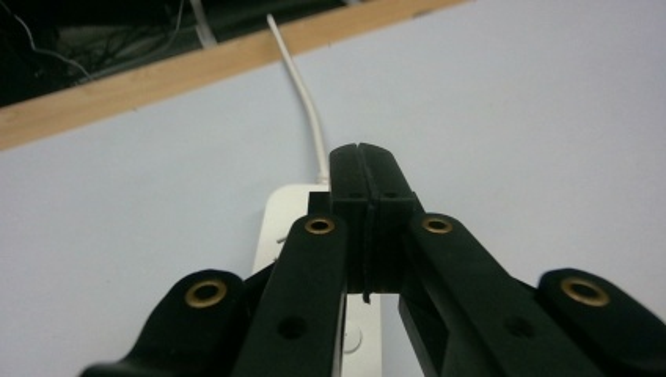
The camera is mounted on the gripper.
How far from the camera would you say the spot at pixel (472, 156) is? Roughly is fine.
about 26 cm

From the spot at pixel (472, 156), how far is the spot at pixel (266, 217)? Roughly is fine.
about 16 cm

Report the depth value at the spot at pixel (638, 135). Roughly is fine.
about 26 cm

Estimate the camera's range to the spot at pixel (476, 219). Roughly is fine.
about 23 cm

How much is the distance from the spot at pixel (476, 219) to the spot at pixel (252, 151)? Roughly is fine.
about 17 cm

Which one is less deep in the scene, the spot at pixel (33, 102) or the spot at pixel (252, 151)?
the spot at pixel (252, 151)

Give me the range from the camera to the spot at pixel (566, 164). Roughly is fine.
about 25 cm

